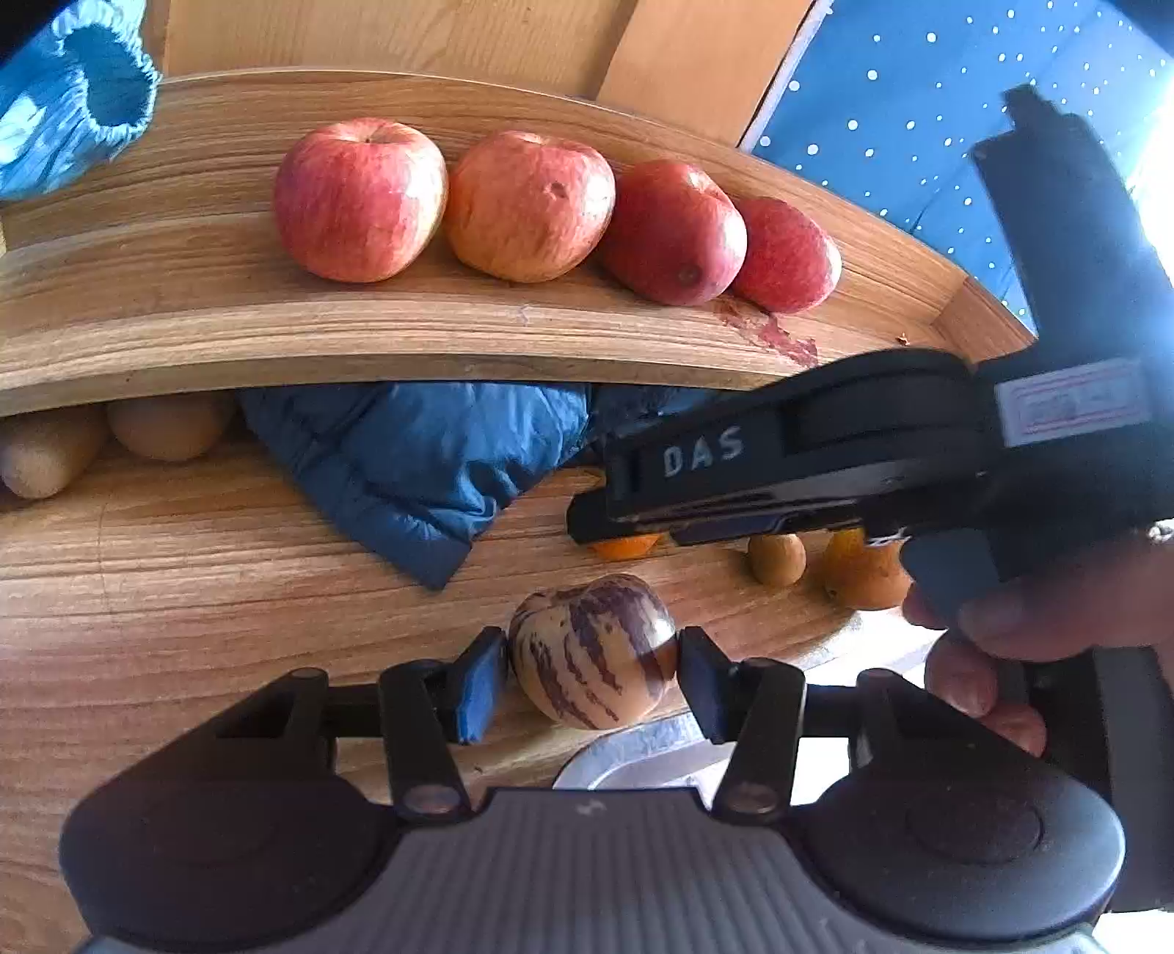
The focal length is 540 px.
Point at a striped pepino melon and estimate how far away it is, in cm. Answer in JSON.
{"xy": [593, 650], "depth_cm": 12.8}
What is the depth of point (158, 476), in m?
0.16
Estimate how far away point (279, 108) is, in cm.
14.4
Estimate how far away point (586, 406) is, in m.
0.21
